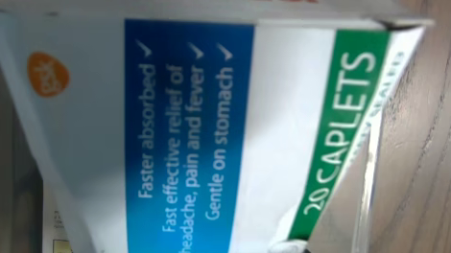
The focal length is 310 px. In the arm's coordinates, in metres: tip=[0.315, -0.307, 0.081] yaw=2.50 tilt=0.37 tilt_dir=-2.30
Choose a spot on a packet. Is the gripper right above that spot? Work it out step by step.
Packet: at (201, 85)
Where the gripper would land: (179, 233)
Error right in the image ≈ 0.001 m
Error up in the image ≈ 0.043 m
Image right, in the arm's axes = (cos(yaw), sin(yaw)) = (cos(2.50), sin(2.50)) = (-0.801, 0.598)
Image up, in the arm's axes = (-sin(yaw), cos(yaw)) = (-0.598, -0.801)
Move = error right · image right + error up · image up = 0.001 · (-0.801, 0.598) + 0.043 · (-0.598, -0.801) = (-0.027, -0.034) m
Target = tip + move = (0.315, -0.307) + (-0.027, -0.034) = (0.288, -0.341) m
Length of the move = √((-0.027)² + (-0.034)²) = 0.043 m
Lined up (within 0.02 m)? 0.043 ≥ 0.02, so no
